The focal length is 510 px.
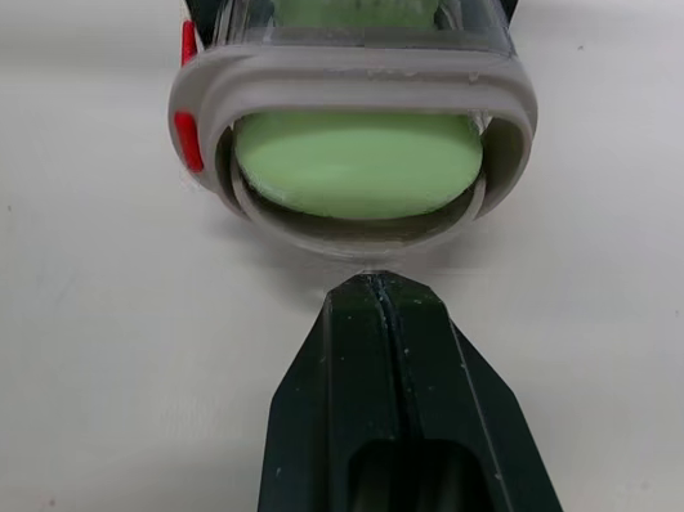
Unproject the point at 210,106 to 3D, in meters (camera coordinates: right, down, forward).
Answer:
(-0.024, -0.028, 0.092)

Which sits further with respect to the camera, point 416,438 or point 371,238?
point 371,238

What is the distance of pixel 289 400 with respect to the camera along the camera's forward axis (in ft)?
0.213

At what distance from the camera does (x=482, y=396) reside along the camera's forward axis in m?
0.064

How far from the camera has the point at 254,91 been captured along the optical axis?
88mm

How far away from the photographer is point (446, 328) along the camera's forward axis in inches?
2.83

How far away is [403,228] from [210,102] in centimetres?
4.4

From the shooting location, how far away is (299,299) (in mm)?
129

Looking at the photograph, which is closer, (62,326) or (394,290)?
(394,290)

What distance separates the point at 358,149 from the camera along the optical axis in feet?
0.294

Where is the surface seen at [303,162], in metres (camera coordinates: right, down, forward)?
(-0.007, -0.017, 0.090)

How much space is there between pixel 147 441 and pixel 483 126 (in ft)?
0.328

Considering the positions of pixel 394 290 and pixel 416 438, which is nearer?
pixel 416 438

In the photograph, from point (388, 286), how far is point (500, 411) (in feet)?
0.103

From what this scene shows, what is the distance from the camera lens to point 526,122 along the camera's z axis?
0.098 meters

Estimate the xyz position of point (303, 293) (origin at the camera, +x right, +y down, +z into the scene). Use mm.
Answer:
(-10, 10, 130)

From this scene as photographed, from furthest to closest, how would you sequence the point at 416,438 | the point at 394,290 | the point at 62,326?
1. the point at 62,326
2. the point at 394,290
3. the point at 416,438

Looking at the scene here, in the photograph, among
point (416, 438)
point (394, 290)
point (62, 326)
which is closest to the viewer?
point (416, 438)

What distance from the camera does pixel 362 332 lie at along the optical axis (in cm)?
7.1

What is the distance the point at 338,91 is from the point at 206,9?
4.7 cm

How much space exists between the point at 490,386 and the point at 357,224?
1.70 inches

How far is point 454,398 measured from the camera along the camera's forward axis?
0.203ft

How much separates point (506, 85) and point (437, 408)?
0.061 m
